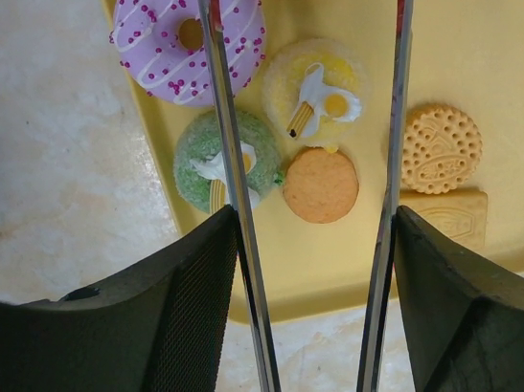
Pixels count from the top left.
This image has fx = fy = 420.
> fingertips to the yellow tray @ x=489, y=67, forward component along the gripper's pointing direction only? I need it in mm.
98mm.
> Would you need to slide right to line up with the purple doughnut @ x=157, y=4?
No.
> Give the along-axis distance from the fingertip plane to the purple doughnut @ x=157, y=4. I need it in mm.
83mm.
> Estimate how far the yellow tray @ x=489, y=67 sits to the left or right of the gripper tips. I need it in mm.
Right: 92mm.
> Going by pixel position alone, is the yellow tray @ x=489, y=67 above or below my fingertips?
Above.
